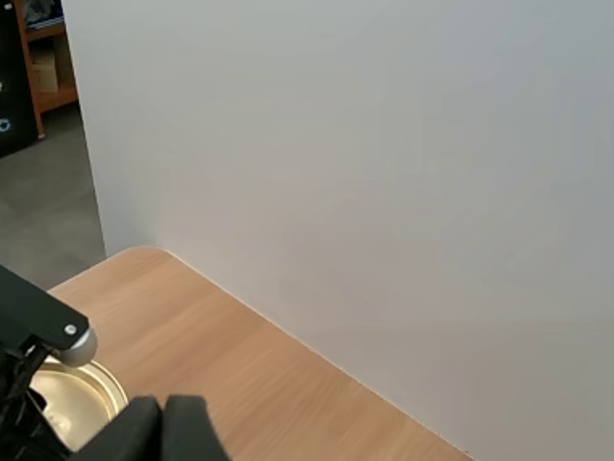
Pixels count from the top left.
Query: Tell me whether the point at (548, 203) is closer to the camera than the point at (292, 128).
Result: yes
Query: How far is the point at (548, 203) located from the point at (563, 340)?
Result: 11.3 cm
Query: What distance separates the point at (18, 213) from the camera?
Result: 198.2 cm
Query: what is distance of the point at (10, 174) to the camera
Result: 217.0 cm
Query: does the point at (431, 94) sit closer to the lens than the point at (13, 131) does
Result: yes
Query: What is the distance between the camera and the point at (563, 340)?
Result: 49.0 cm
